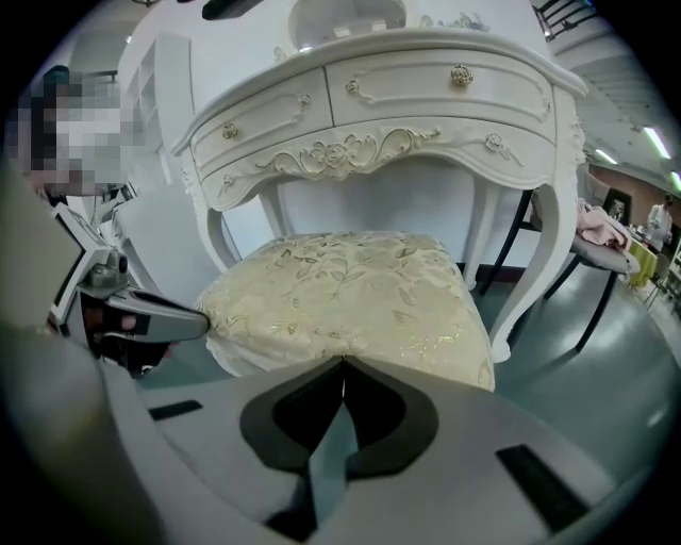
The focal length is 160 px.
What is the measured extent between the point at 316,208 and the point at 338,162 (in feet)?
1.755

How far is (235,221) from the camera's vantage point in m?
0.896

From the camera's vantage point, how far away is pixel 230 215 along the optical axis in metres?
0.874

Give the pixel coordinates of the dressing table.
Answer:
[404,108]

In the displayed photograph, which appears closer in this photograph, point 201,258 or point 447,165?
point 447,165

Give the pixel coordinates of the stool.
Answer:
(350, 298)

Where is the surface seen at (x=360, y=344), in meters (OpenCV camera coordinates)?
(0.012, 0.052, 0.114)

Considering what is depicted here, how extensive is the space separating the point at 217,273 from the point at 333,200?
0.916m

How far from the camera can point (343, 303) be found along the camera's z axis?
0.138m

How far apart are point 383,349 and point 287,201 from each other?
2.697 feet

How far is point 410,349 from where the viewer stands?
106 millimetres

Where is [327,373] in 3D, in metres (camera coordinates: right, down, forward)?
(-0.009, 0.056, 0.084)

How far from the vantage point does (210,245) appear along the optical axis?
1.399ft

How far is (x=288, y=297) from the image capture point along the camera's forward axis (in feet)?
0.489

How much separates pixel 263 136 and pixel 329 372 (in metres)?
0.378

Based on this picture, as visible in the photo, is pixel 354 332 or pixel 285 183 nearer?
pixel 354 332

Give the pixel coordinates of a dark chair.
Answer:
(596, 256)

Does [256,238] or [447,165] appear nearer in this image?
[447,165]

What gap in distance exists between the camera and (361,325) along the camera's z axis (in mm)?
123

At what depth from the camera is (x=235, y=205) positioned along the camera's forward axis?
0.321 metres
